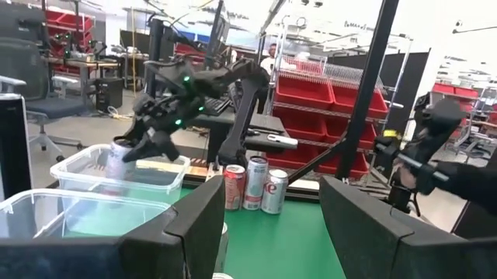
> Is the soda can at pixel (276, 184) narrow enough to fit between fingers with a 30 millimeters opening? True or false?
false
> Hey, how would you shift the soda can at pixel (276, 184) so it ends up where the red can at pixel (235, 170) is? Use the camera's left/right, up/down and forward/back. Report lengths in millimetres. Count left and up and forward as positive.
[+115, +39, -1]
